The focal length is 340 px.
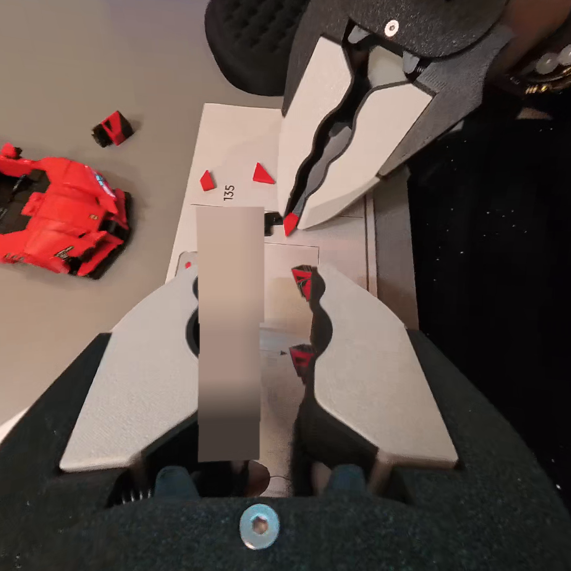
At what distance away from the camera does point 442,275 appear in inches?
8.51

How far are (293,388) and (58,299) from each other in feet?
0.481

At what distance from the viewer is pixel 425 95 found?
161 millimetres

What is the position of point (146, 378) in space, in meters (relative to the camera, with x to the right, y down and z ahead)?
(-0.033, 0.022, 0.076)

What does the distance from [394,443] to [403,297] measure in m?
0.151

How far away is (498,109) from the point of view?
0.273 metres

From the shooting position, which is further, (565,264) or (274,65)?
(274,65)

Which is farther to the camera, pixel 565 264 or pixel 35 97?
pixel 35 97

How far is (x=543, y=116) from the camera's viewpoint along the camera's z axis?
262mm

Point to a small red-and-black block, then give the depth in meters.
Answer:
[112, 128], 0.229 meters

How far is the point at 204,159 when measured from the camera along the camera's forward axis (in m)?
0.238

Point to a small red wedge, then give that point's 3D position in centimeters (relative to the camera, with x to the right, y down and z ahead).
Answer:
[290, 223], at (0.2, -3.8, 21.4)

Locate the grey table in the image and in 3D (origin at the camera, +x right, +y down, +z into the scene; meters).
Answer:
(10, 41), at (-0.234, -0.206, 0.272)

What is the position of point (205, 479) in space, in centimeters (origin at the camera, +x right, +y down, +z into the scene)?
(-3.9, 9.2, 15.6)

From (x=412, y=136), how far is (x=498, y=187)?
10.6 cm

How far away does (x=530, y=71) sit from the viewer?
213 millimetres

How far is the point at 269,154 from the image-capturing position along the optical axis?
24.3 cm

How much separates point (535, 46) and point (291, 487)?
0.264 meters

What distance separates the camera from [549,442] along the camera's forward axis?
0.565ft

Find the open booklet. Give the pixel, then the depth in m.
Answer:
[237, 150], 0.243 m
